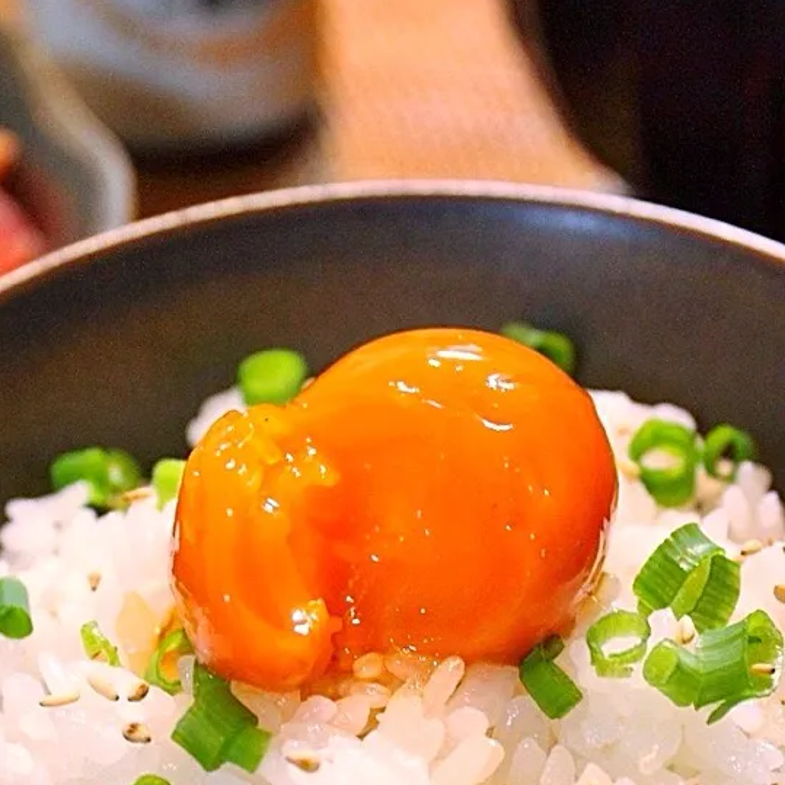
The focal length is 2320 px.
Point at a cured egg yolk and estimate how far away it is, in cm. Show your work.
Position in the image: (396, 513)
Edge pixels: (178, 587), (606, 439)
Size in the image = √((606 − 178)² + (587 − 439)²) = 453 px
Physical size ≈ 4.2 cm
Distance from the camera = focal length × physical size / size in the image = 2320 × 4.2 / 453 = 21.5 cm
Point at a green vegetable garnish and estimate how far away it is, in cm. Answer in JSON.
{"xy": [549, 679], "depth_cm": 21.6}
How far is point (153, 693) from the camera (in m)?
0.223
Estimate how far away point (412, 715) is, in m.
0.213
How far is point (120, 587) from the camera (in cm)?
23.6
